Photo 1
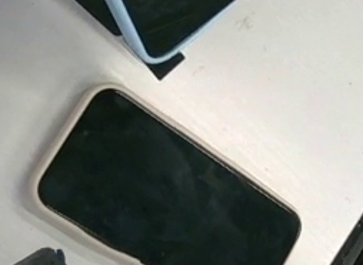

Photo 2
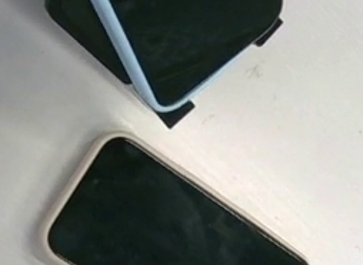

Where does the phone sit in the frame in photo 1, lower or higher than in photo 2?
higher
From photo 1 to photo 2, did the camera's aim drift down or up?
up
